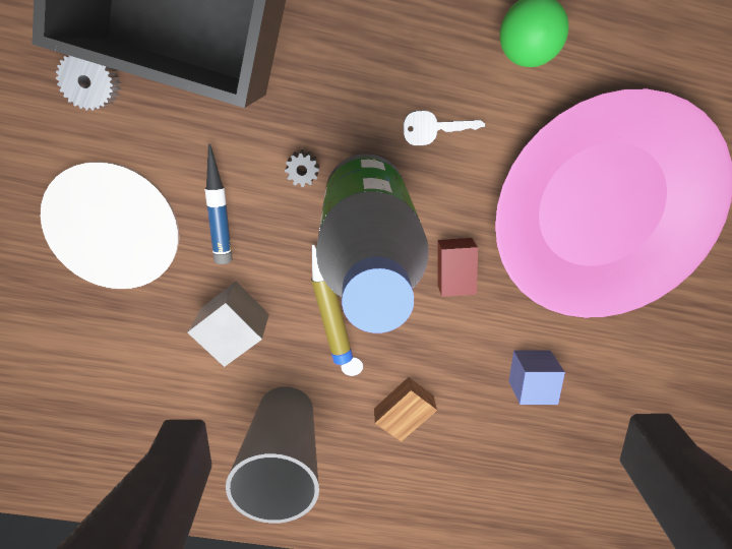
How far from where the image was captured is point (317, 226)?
1.244ft

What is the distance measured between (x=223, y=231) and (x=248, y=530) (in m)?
0.311

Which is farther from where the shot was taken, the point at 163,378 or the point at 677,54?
the point at 163,378

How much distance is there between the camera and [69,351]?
16.34 inches

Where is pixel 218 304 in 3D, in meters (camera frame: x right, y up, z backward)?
(-0.107, -0.022, -0.373)

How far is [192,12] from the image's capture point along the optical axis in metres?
0.318

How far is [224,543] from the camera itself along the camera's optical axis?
1634 mm

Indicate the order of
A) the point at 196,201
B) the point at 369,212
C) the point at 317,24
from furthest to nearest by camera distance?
the point at 196,201, the point at 317,24, the point at 369,212

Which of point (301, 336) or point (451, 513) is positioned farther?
point (451, 513)

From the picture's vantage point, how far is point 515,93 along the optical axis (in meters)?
0.346

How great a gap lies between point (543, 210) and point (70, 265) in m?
0.350

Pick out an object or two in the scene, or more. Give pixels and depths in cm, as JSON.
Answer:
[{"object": "cube", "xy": [229, 324], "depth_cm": 36.7}, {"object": "bottle", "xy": [371, 243], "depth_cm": 23.1}, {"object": "block", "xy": [456, 266], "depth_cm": 37.4}, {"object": "marker", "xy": [218, 212], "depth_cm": 35.9}, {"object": "key", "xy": [431, 126], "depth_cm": 35.0}, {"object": "ball", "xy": [534, 32], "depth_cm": 29.5}]

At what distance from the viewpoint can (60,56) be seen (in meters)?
0.328

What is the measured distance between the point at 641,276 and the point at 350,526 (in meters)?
0.351

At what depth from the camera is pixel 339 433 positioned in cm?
45.8

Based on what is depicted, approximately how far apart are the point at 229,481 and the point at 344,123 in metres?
0.259

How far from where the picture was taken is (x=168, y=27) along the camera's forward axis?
1.052 feet

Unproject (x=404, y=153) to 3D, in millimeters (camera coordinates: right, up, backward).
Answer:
(27, 85, -360)
